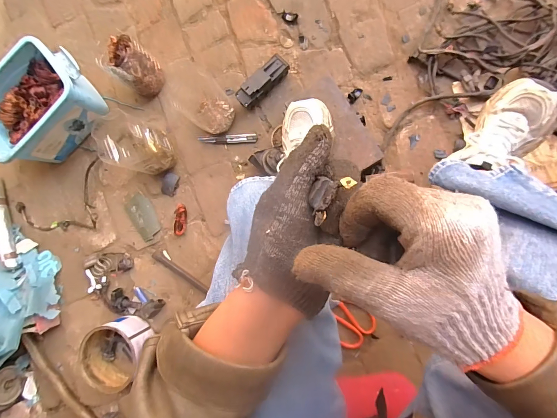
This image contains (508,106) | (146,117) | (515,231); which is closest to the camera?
(515,231)

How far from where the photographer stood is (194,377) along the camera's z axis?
0.215 metres

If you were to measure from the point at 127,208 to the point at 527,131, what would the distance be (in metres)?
0.890

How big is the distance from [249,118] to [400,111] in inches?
13.94

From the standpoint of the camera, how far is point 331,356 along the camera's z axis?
0.321 metres

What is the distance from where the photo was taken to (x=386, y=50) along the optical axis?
72.3 cm

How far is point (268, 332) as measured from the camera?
0.719 feet

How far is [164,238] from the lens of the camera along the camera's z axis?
2.727 ft

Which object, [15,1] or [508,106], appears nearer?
[508,106]

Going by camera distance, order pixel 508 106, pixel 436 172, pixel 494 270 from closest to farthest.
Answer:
pixel 494 270 → pixel 436 172 → pixel 508 106

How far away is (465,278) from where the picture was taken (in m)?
0.158

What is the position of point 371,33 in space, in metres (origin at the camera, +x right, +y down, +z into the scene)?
(0.213, -0.400, 0.727)

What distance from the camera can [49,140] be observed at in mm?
783

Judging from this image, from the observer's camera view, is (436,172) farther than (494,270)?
Yes

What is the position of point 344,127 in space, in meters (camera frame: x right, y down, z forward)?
(0.143, -0.177, 0.691)

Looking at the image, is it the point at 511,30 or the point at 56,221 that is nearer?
the point at 511,30

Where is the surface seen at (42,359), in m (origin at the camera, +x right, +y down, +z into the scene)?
(-0.634, 0.404, 0.856)

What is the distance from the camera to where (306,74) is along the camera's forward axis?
769mm

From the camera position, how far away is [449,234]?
0.508 feet

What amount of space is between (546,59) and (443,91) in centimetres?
18.7

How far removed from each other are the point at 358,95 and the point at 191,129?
0.414 metres

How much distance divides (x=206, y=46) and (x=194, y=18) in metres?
0.080

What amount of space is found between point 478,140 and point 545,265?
0.347 m
